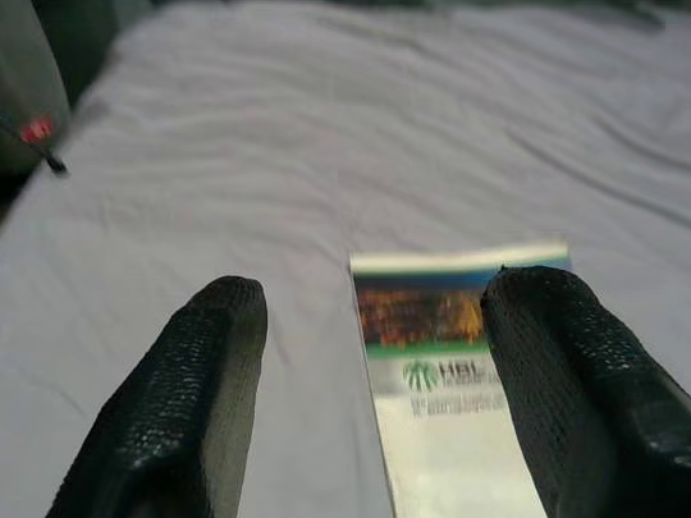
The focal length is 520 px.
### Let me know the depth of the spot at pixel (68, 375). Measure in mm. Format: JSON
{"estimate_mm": 387}

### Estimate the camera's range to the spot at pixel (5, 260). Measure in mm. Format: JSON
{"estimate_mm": 476}

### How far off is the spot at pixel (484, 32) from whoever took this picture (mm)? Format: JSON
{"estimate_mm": 828}

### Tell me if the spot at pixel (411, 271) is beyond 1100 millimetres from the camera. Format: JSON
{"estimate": false}

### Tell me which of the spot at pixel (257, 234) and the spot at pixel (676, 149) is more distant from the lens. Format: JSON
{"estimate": "spot at pixel (676, 149)"}

